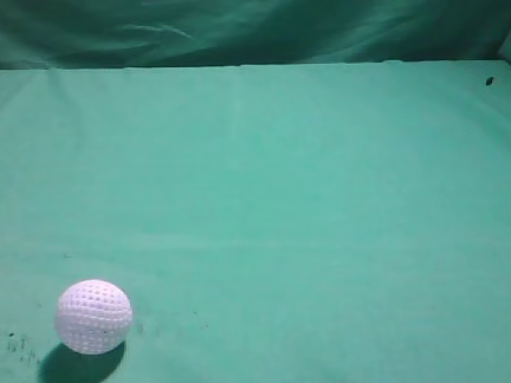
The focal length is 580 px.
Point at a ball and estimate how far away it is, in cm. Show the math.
Pixel: (95, 317)
Endpoints: (56, 312), (132, 323)
Size in pixels = sqrt((132 - 56)**2 + (323 - 312)**2) = 77 px
Actual size ~ 3.8 cm
Distance from the camera = focal length * actual size / size in pixels = 580 * 3.8 / 77 = 28.6 cm
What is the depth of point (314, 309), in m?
0.339
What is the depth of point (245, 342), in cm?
31.9
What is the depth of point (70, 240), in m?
0.401
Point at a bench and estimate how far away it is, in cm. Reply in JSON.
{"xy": [374, 238], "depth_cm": 39.1}
